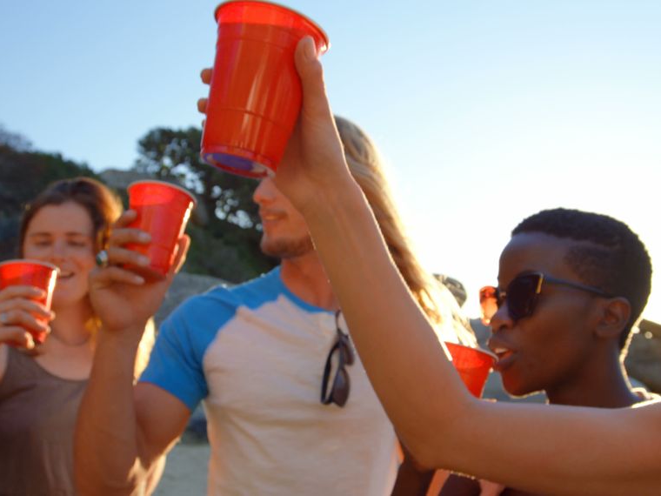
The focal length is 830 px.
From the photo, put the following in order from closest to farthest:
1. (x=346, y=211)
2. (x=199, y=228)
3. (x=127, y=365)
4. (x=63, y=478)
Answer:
(x=346, y=211), (x=127, y=365), (x=63, y=478), (x=199, y=228)

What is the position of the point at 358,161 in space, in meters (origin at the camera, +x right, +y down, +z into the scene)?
(0.11, -0.34, 3.28)

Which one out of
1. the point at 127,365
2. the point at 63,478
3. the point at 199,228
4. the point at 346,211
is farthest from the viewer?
the point at 199,228

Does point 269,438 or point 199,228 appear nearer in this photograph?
point 269,438

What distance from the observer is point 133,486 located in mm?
2778

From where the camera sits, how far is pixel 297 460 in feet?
9.41

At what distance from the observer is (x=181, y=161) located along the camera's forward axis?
32152mm

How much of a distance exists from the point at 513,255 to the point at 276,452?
1.08 metres

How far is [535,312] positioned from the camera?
2.70 meters

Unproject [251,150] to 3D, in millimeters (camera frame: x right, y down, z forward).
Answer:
(-145, -179, 1528)

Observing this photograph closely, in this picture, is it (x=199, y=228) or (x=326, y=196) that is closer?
(x=326, y=196)

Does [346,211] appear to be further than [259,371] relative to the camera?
No

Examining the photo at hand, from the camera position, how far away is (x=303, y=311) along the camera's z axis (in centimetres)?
318

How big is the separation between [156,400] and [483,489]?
1151 millimetres

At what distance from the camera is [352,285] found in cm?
147

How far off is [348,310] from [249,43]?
1.80ft

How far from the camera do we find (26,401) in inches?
125

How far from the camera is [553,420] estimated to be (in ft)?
5.32

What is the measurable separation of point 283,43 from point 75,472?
1757 mm

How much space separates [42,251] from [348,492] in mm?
1750

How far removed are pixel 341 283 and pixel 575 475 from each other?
23.6 inches

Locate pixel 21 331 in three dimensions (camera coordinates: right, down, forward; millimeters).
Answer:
(-1054, 283, 2830)

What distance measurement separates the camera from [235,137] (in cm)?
156
